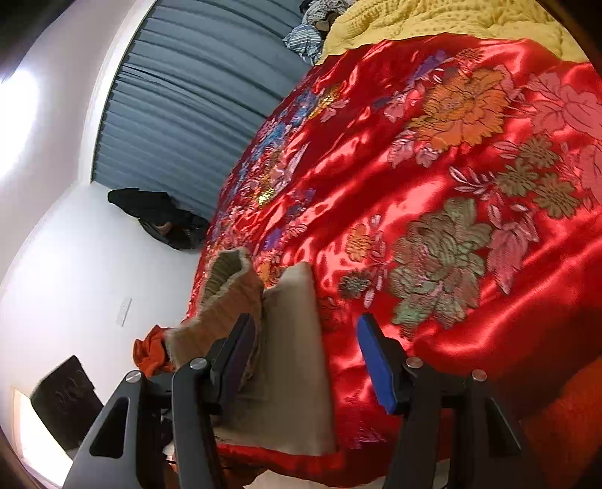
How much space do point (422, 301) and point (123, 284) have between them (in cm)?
267.1

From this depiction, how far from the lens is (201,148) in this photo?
221.5cm

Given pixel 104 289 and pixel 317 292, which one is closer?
pixel 317 292

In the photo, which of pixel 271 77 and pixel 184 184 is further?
pixel 184 184

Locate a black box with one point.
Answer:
[64, 395]

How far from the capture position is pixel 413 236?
0.163 m

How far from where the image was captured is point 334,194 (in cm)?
29.0

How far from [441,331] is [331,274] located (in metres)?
0.132

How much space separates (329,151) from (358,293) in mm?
267

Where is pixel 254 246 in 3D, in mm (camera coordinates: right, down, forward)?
(-102, -25, 472)

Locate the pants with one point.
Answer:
(294, 357)

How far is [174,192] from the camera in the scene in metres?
2.560

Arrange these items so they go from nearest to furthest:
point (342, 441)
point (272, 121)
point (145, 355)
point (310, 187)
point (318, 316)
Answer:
point (342, 441), point (318, 316), point (310, 187), point (272, 121), point (145, 355)

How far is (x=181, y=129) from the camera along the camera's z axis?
200.6 centimetres

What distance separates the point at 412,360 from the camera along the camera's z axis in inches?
2.93

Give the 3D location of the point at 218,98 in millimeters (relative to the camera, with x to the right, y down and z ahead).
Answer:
(-872, -1635, 1836)

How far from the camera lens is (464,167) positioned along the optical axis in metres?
0.134

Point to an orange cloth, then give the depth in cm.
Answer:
(151, 350), 154.6 cm

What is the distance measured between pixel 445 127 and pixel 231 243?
23.16 inches

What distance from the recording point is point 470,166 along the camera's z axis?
0.130 m
